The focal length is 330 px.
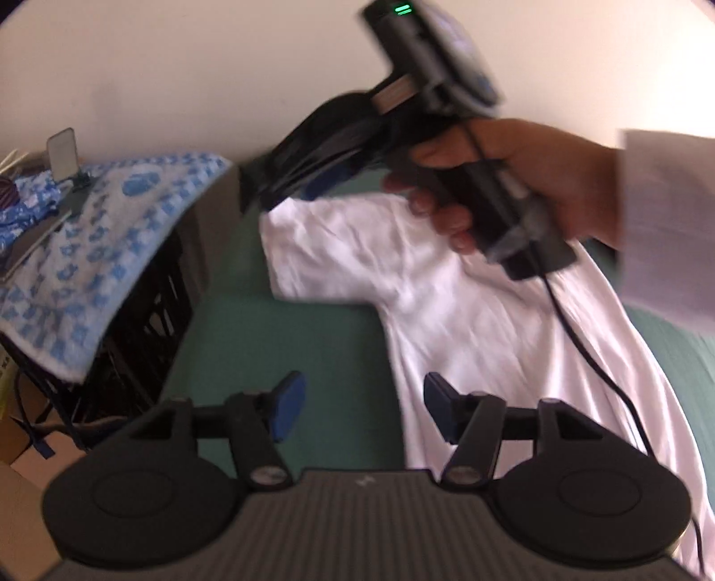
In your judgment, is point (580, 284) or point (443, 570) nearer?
point (443, 570)

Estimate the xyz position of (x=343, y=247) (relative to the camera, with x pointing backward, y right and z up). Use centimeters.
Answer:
(-35.0, -2.7, 5.4)

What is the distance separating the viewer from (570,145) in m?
0.158

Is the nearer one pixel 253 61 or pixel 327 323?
pixel 327 323

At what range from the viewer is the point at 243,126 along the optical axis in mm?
579

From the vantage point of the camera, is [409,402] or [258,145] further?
[258,145]

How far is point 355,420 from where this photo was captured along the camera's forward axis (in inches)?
8.71

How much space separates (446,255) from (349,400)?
215 millimetres

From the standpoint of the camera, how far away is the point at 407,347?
0.274 metres

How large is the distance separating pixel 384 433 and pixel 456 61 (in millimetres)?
241

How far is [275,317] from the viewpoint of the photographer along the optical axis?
0.278 m

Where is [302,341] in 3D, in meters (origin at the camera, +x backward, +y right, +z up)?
(-0.263, -0.054, -0.035)

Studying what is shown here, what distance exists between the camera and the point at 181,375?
9.06 inches

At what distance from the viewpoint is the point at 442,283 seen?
0.339 m

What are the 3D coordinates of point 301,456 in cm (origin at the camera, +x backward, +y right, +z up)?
(-19.6, -4.4, -10.3)

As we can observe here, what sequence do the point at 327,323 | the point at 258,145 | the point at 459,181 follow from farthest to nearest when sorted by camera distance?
the point at 258,145 → the point at 327,323 → the point at 459,181

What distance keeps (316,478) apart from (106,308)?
1.121ft

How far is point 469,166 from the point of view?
192mm

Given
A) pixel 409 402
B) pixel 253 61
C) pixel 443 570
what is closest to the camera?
pixel 443 570

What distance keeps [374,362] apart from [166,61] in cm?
69.8

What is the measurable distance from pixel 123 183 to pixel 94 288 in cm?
26.2

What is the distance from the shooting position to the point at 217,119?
1.835ft

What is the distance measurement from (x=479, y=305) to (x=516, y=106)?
505 mm
